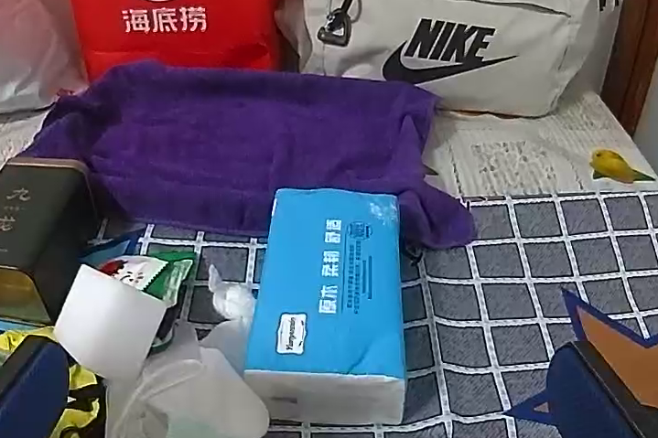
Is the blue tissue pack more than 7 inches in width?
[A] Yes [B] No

[B] No

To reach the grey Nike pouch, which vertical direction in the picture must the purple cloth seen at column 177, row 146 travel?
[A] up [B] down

[A] up

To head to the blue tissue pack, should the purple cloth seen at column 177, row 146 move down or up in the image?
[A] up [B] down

[B] down

